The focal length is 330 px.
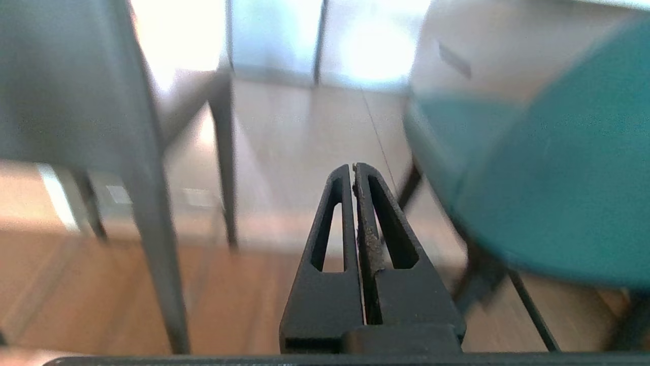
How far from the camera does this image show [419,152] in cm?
54.5

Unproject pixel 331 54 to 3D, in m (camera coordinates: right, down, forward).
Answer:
(0.031, -0.980, 2.470)

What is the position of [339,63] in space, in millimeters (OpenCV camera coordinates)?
(90, -927, 2515)

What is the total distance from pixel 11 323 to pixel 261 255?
616 millimetres

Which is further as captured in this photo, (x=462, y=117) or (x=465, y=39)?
(x=465, y=39)

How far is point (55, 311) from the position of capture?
80.5 cm

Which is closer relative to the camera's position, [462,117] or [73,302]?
[462,117]

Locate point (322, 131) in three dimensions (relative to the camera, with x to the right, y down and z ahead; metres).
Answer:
(-0.031, -0.295, 1.847)

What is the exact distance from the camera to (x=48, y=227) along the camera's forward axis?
1006 millimetres

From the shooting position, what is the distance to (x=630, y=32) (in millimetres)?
230

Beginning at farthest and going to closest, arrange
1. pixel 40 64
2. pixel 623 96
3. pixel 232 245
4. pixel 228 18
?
pixel 228 18 → pixel 232 245 → pixel 40 64 → pixel 623 96

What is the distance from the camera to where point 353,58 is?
2490mm

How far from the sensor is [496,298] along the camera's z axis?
3.369 feet

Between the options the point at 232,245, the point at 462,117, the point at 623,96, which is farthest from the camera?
the point at 232,245

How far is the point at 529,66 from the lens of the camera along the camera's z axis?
117.9cm

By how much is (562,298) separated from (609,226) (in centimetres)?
95.8

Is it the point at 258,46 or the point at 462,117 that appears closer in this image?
the point at 462,117

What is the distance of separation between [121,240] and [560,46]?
1522mm

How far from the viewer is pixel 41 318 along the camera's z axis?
2.583 feet

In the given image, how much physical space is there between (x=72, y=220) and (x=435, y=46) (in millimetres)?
2086

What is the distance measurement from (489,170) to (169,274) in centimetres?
47.5

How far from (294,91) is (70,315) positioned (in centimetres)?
182.9

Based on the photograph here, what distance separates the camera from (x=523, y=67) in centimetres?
121.2
